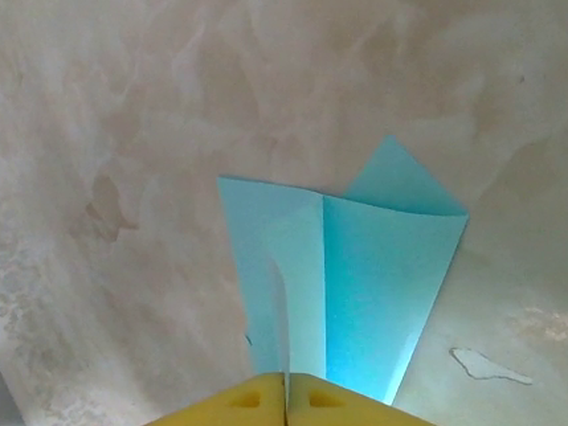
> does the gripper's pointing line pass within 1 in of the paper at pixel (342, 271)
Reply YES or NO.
YES
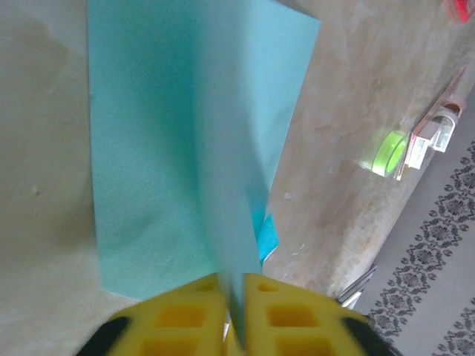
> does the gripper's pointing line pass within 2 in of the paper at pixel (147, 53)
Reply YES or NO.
NO
